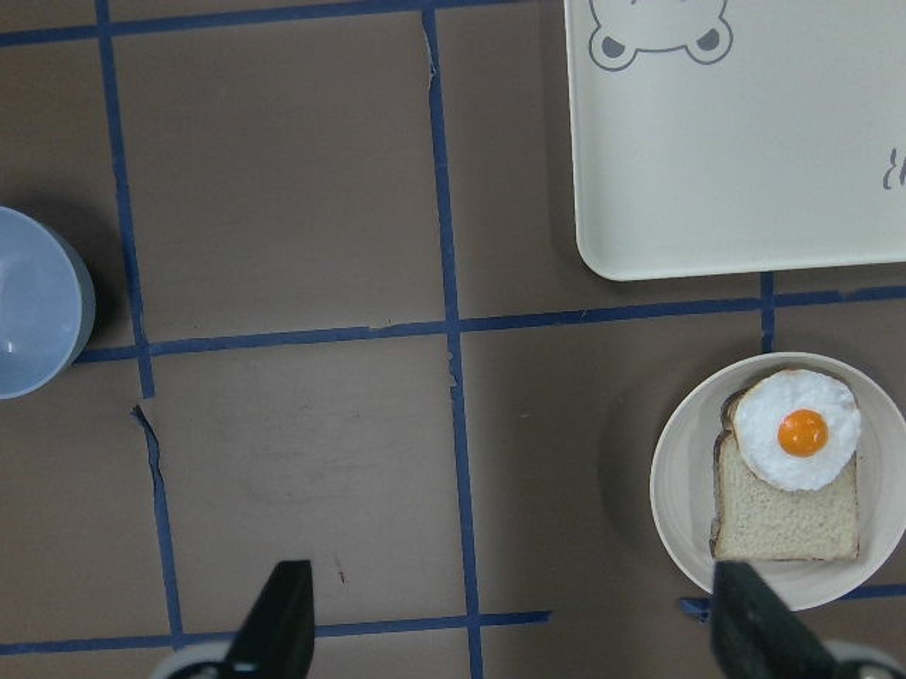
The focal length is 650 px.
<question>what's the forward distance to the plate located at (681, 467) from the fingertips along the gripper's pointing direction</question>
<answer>Approximately 0.344 metres.</answer>
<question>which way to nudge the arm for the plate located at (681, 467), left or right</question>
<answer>Right.</answer>
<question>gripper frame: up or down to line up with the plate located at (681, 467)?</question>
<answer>Down.</answer>
